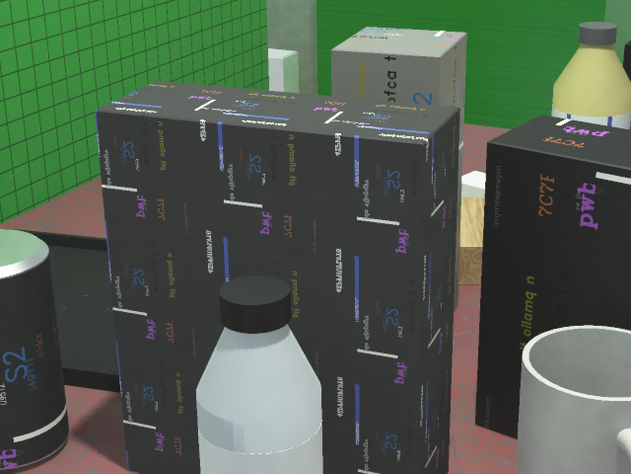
The bottle near x=258, y=388 nearer to the lens than the point at x=629, y=354? (Y/N)
=> Y
Camera-to-box near x=303, y=224 range?
=> 53.3 cm
Estimate how far from the lens the point at x=299, y=23 is.
=> 395.5 cm
So how far away from us is the point at x=462, y=387 in this picture?
=> 71.1 cm
Judging by depth only, is the point at x=517, y=246 nearer to the viewer than the point at x=362, y=250? (Y/N)
=> N
What depth would a depth sensor at the camera report for the point at x=542, y=201?
=> 59.5 cm
For this image, determine the depth of the point at x=133, y=412.
=> 61.4 cm
